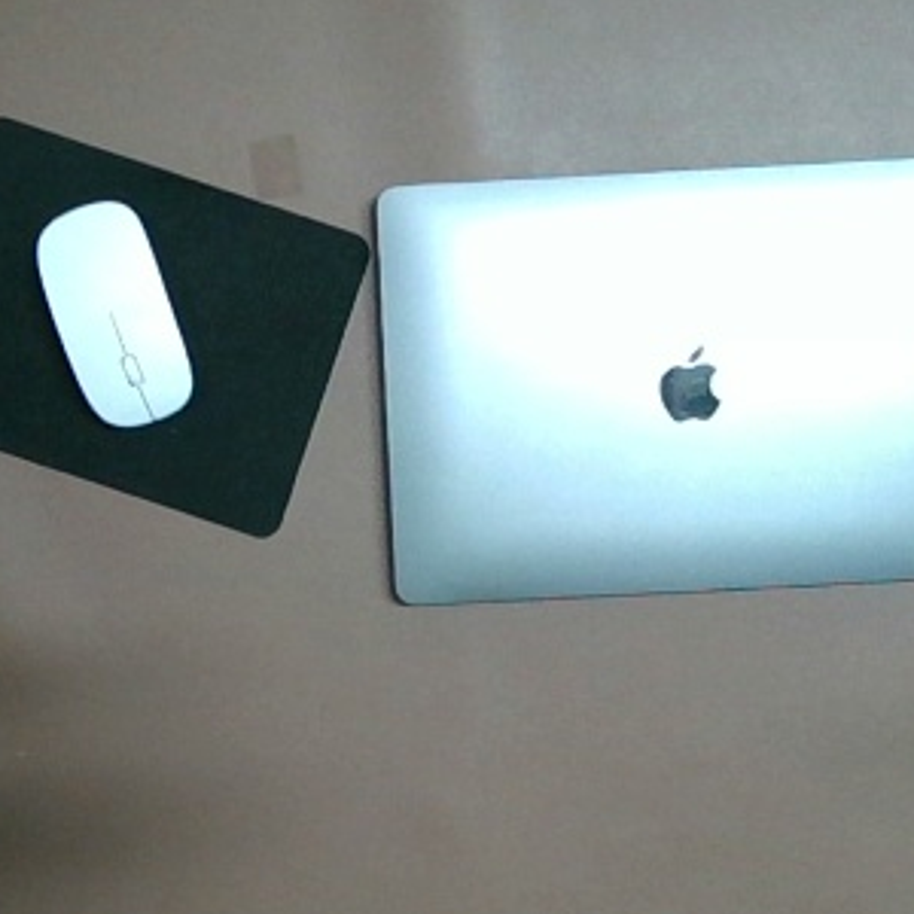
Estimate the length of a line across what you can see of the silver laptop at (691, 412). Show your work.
Physical span ~ 20.9 cm
Edges: (679, 173), (700, 590)
Span in pixels = sqrt((700 - 679)**2 + (590 - 173)**2) = 418 px
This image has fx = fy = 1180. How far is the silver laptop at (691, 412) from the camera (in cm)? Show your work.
Depth = focal length * physical span / span in pixels = 1180 * 20.9 / 418 = 59.0 cm
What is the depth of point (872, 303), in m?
0.58
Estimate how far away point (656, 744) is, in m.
0.62
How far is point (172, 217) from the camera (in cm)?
59.5
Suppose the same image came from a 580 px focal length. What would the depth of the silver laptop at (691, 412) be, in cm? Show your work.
Depth = focal length * physical span / span in pixels = 580 * 20.9 / 418 = 29.0 cm
